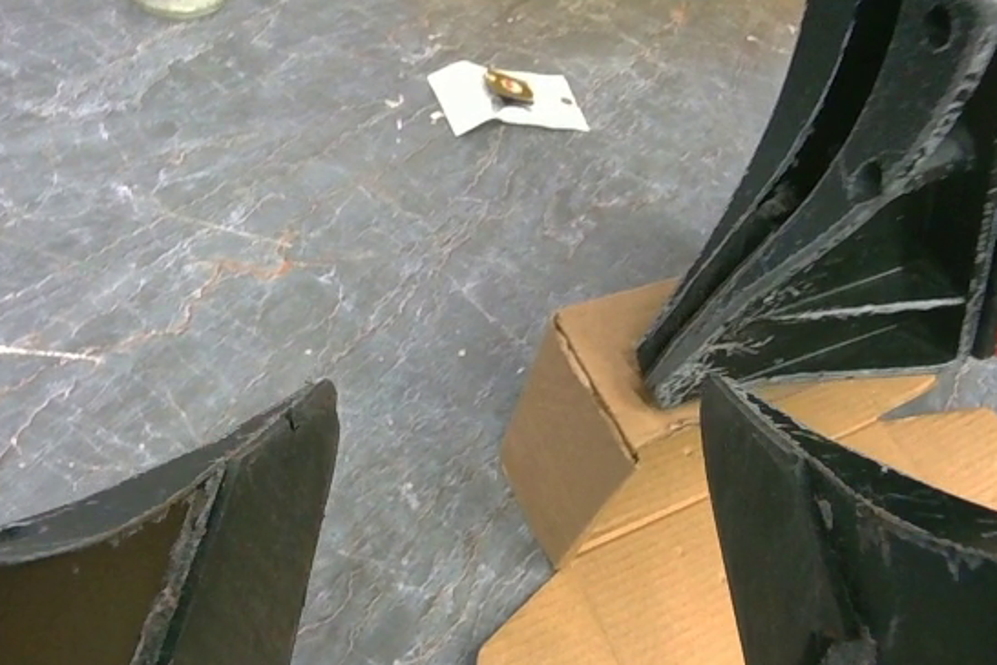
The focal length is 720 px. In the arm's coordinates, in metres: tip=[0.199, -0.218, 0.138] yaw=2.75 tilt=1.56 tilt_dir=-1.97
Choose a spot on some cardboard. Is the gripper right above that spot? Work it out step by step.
Cardboard: at (623, 651)
Going straight down, the gripper lands at: (449, 595)
Gap right in the picture ≈ 0.061 m
Gap up in the picture ≈ -0.016 m
Picture right, in the arm's axes = (cos(yaw), sin(yaw)) = (cos(2.75), sin(2.75)) = (-0.924, 0.382)
Picture up, in the arm's axes = (-sin(yaw), cos(yaw)) = (-0.382, -0.924)
Move = gap right * picture right + gap up * picture up = 0.061 * (-0.924, 0.382) + (-0.016) * (-0.382, -0.924) = (-0.050, 0.038) m
New position = tip + move = (0.199, -0.218) + (-0.050, 0.038) = (0.149, -0.180) m
Distance to move = sqrt((-0.050)^2 + 0.038^2) = 0.063 m
Lined up (within 0.02 m)? 0.063 >= 0.02, so no
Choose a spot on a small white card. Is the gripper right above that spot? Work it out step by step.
Small white card: at (466, 99)
Going straight down, the gripper lands at: (449, 595)
Gap right in the picture ≈ -0.008 m (measured in the arm's xy plane; from this camera angle, the point appears right of the landing spot)
Gap up in the picture ≈ 0.264 m
Picture right, in the arm's axes = (cos(yaw), sin(yaw)) = (cos(2.75), sin(2.75)) = (-0.924, 0.382)
Picture up, in the arm's axes = (-sin(yaw), cos(yaw)) = (-0.382, -0.924)
Move = gap right * picture right + gap up * picture up = -0.008 * (-0.924, 0.382) + 0.264 * (-0.382, -0.924) = (-0.093, -0.247) m
New position = tip + move = (0.199, -0.218) + (-0.093, -0.247) = (0.106, -0.465) m
Distance to move = sqrt((-0.093)^2 + (-0.247)^2) = 0.264 m
Lined up (within 0.02 m)? 0.264 >= 0.02, so no
